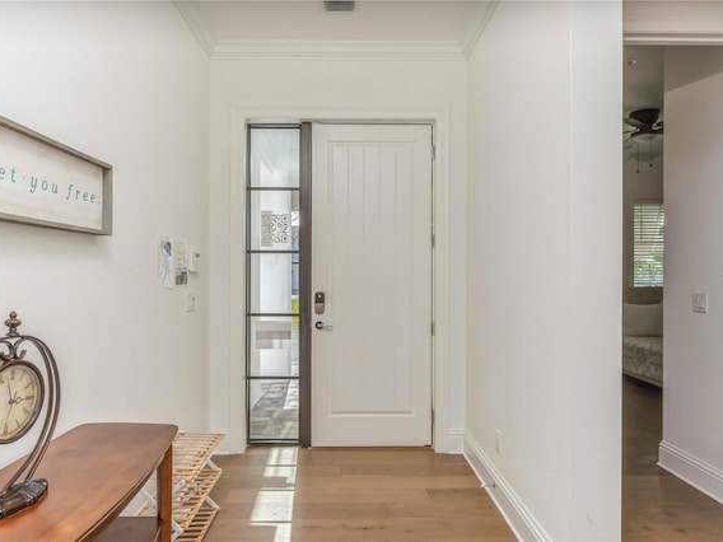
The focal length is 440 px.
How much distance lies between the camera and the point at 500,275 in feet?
7.83

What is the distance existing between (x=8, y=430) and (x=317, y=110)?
2465 millimetres

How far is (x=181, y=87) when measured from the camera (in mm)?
2501

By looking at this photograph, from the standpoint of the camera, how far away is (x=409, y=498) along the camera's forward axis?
241 cm

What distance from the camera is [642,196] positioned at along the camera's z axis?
5.56 m

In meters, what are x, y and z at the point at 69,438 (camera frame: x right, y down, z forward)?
(-0.97, 0.56, 1.45)

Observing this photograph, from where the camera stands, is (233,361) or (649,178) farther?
(649,178)

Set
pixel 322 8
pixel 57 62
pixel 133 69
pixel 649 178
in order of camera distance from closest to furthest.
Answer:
pixel 57 62
pixel 133 69
pixel 322 8
pixel 649 178

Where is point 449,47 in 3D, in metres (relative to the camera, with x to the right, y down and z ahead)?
(0.60, -1.52, 3.01)

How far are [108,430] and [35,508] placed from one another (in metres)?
0.50

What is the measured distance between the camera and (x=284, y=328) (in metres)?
3.13

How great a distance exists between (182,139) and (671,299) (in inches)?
120

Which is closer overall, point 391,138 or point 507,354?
point 507,354

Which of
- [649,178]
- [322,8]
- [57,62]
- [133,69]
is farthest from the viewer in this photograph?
[649,178]

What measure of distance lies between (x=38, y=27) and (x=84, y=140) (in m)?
0.37

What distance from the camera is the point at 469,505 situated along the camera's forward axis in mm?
2339

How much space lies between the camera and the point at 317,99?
9.86ft

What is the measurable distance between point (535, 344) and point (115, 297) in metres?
1.81

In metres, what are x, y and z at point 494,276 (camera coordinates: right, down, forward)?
(0.74, 0.03, 2.49)

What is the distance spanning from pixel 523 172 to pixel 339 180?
1.36 meters

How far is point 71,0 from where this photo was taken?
155 centimetres

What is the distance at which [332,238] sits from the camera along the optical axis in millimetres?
3071
